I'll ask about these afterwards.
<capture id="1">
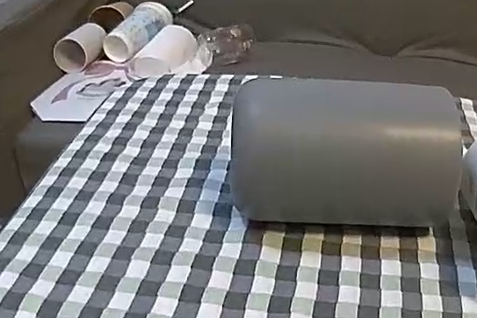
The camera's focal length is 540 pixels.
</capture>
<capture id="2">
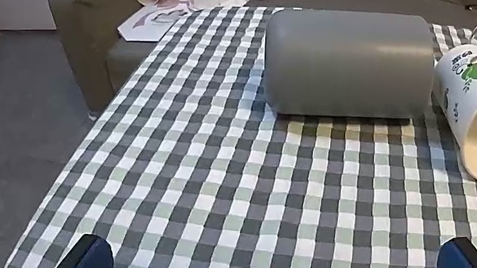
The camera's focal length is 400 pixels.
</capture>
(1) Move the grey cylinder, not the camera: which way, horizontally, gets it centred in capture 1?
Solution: left
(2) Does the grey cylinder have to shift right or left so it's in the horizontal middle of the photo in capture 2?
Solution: left
